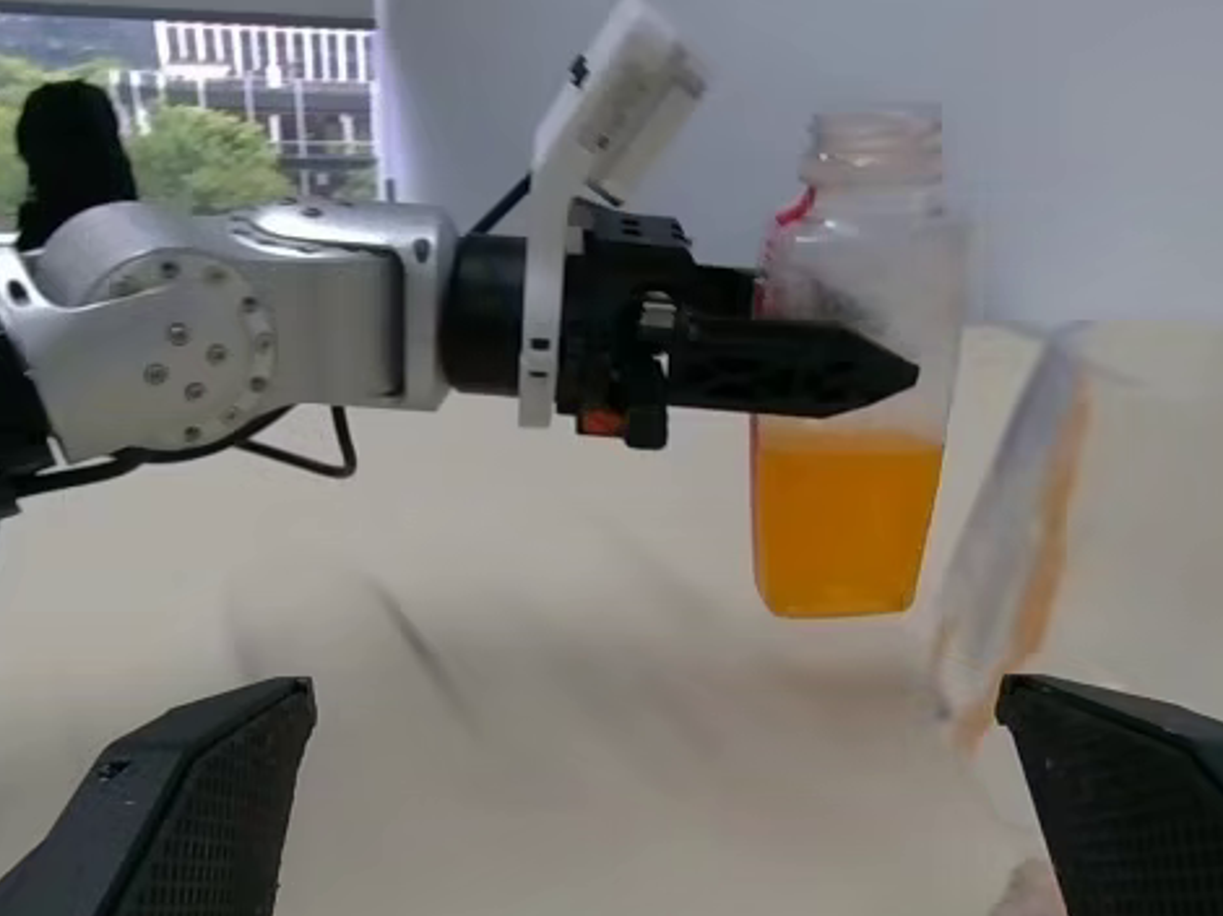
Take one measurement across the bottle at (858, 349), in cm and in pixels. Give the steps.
Actual size ≈ 16.5 cm
Endpoints: (843, 616), (872, 110)
Size in the image = √((872 - 843)² + (616 - 110)²) = 507 px
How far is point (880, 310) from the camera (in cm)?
29.8
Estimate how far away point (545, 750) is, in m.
0.342
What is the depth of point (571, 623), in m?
0.418
